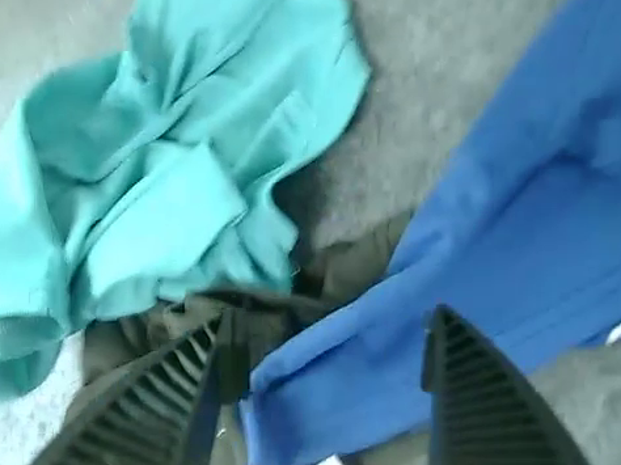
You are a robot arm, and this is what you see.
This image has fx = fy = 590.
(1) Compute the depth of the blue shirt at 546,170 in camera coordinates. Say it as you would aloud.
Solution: twenty-five centimetres
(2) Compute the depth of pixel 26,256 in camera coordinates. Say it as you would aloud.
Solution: twenty-eight centimetres
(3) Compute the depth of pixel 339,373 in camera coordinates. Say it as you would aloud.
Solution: twenty-six centimetres
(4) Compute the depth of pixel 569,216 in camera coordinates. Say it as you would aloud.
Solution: twenty-four centimetres
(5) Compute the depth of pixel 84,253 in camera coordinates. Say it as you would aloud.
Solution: twenty-nine centimetres
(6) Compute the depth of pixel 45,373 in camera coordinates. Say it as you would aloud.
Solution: thirty centimetres
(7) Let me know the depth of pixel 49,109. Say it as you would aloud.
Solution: thirty-one centimetres
